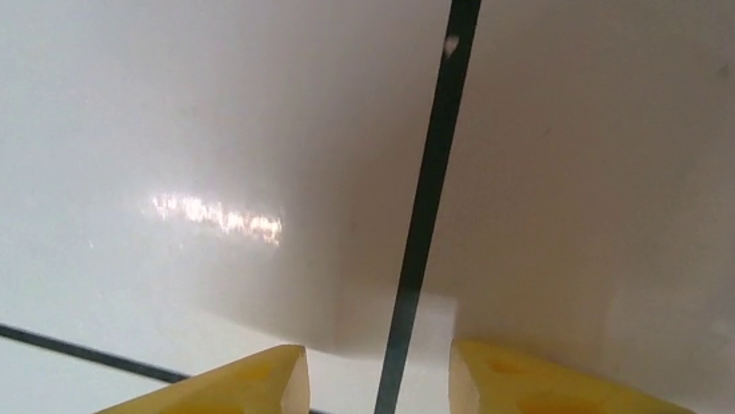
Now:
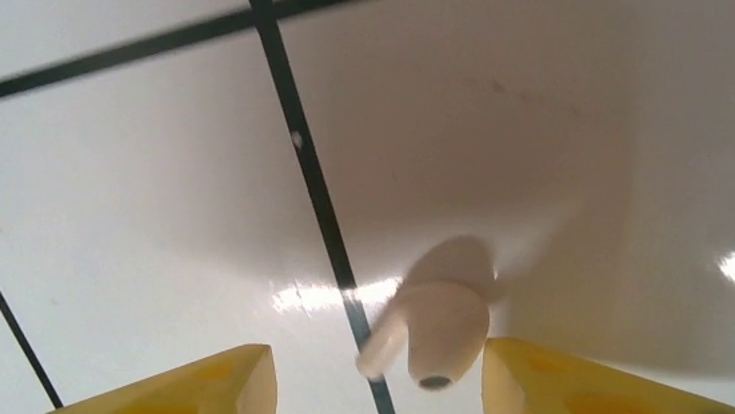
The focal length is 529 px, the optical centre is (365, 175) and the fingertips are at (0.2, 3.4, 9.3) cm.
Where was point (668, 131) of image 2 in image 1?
out of view
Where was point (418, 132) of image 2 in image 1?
[603, 90]
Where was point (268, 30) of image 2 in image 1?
out of view
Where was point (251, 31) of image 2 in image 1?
out of view
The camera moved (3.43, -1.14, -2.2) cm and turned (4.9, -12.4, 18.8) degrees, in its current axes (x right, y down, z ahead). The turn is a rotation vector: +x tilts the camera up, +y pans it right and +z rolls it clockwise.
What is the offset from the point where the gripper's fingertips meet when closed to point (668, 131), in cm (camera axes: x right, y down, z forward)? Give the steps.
Match in image 1: out of view, so can't triangulate
Depth ≈ 7.6 cm
Right of the camera = (x - centre x) * depth / focal length = (668 - 365) * 7.6 / 529 = 4.4 cm
Down from the camera = (y - centre y) * depth / focal length = (131 - 175) * 7.6 / 529 = -0.6 cm
Offset = (right, down, depth) - fingertips = (4.4, -0.6, 7.6) - (0.2, 3.4, 9.3) = (4.2, -4.0, -1.7) cm
Between the fingers? no
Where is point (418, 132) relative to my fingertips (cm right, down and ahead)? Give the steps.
Match in image 1: (603, 90)
Lens distortion: small
With the camera's turn undone = (603, 90) rotated by (-4.9, 12.4, -18.8) degrees = (710, 28)
Parallax in x = 710 - 418 = 292 px
Pixels from centre = 710 - 365 = 345 px
Depth = (focal length * move right - pixels from centre * move ahead) / parallax = (529 * 3.43 - 345 * (-2.2)) / 292 = (1814.47 - (-759)) / 292 = 2573.47 / 292 = 8.8 cm
Right of the camera = (x - centre x) * depth / focal length = (418 - 365) * 8.8 / 529 = 0.9 cm
Down from the camera = (y - centre y) * depth / focal length = (132 - 175) * 8.8 / 529 = -0.7 cm
Offset = (right, down, depth) - fingertips = (0.9, -0.7, 8.8) - (0.2, 3.4, 9.3) = (0.7, -4.1, -0.5) cm
Between the fingers? no
